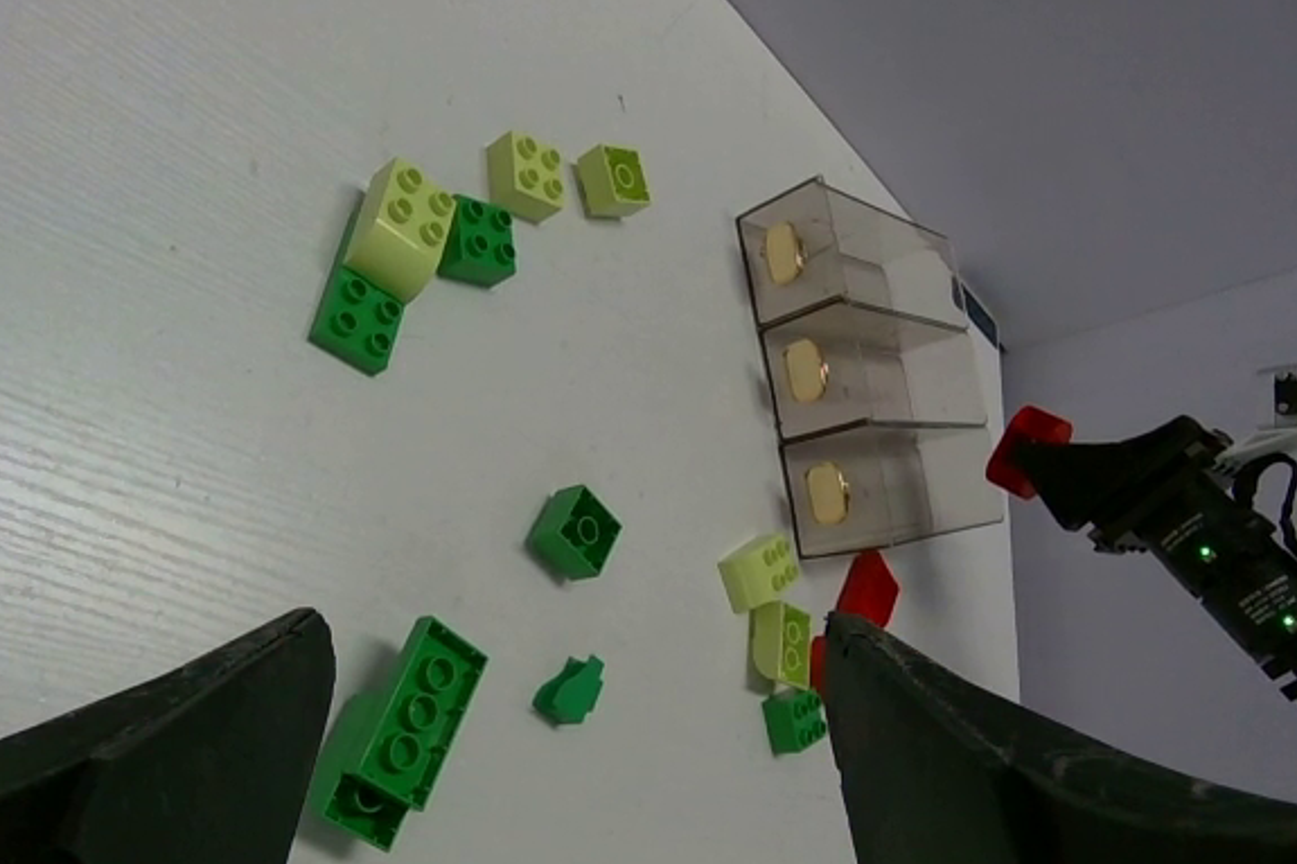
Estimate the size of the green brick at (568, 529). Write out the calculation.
Physical size ~ 3.8 cm
Opposite edges: (545, 506), (603, 563)
Size in the image = sqrt((603 - 545)**2 + (563 - 506)**2) = 81 px
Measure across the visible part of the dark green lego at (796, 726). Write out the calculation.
Physical size ~ 3.5 cm
Opposite edges: (789, 690), (801, 750)
Size in the image = sqrt((801 - 789)**2 + (750 - 690)**2) = 61 px
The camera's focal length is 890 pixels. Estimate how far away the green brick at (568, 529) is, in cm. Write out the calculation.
Distance from the camera = focal length * physical size / size in the image = 890 * 3.8 / 81 = 41.8 cm
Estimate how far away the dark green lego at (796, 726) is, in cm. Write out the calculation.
Distance from the camera = focal length * physical size / size in the image = 890 * 3.5 / 61 = 51.1 cm
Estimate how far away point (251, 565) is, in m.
0.32
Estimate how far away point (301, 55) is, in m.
0.37
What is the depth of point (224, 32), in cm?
34.2
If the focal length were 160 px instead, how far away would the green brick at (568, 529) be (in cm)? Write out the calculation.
Distance from the camera = focal length * physical size / size in the image = 160 * 3.8 / 81 = 7.5 cm
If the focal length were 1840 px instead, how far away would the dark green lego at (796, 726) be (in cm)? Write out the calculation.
Distance from the camera = focal length * physical size / size in the image = 1840 * 3.5 / 61 = 105.6 cm
